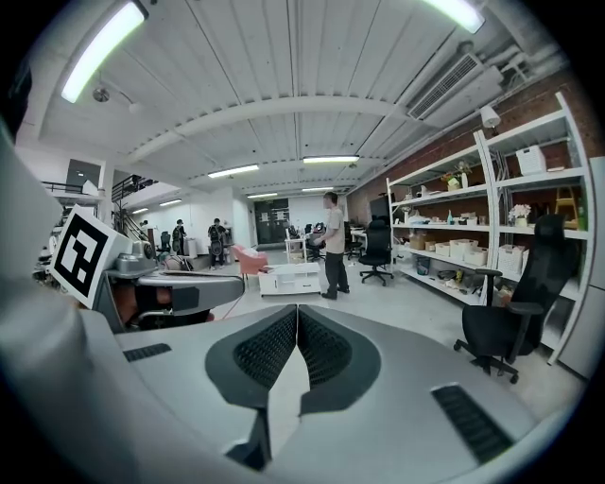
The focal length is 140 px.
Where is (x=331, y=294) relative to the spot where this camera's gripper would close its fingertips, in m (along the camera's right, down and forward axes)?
(0.475, 0.825, 1.931)

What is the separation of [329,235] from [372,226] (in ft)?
4.50

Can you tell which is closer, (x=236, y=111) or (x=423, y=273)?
(x=236, y=111)

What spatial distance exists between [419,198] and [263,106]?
8.658 feet

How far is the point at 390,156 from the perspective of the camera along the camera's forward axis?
3.31 meters

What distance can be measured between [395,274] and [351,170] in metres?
3.65

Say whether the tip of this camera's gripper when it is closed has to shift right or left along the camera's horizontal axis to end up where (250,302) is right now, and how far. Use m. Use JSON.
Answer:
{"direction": "left", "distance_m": 0.807}

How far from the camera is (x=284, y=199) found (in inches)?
215.45

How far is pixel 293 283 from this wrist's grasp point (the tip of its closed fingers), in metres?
2.23

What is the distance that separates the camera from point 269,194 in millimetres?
5263

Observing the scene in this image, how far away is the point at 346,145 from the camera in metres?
2.85

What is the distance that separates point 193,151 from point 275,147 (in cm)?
178.0

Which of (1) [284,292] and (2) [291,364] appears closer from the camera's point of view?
(2) [291,364]

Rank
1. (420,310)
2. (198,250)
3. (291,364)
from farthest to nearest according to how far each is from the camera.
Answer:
1. (198,250)
2. (420,310)
3. (291,364)

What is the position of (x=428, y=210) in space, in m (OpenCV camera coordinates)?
(2.506, -0.510, 2.205)

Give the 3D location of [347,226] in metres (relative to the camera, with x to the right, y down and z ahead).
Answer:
(1.582, -0.339, 4.644)

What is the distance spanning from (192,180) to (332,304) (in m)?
4.87

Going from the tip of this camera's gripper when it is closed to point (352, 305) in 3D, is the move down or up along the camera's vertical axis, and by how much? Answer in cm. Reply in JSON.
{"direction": "down", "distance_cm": 91.9}

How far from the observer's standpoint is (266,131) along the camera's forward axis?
7.359 ft

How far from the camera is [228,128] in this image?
6.303ft

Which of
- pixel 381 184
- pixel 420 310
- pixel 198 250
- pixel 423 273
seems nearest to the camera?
pixel 420 310

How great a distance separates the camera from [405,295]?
5.917ft

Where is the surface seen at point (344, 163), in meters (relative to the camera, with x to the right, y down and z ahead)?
(1.324, -2.199, 3.892)

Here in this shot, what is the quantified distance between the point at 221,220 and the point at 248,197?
4.597 feet

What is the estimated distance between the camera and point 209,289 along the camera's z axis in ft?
0.39

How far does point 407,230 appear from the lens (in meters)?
2.67

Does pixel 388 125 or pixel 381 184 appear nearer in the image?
pixel 388 125
